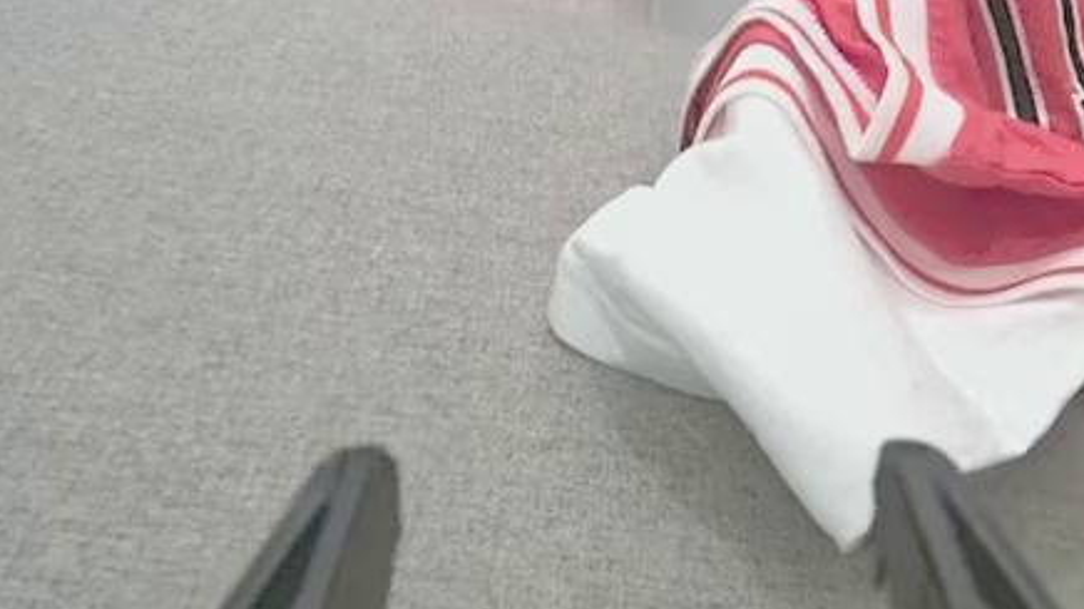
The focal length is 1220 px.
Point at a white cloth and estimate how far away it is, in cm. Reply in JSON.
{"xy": [722, 284], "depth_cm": 21.8}
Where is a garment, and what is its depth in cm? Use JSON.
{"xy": [998, 185], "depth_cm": 23.8}
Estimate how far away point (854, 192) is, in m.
0.25
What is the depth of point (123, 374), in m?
0.22
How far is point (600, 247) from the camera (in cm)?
23.3
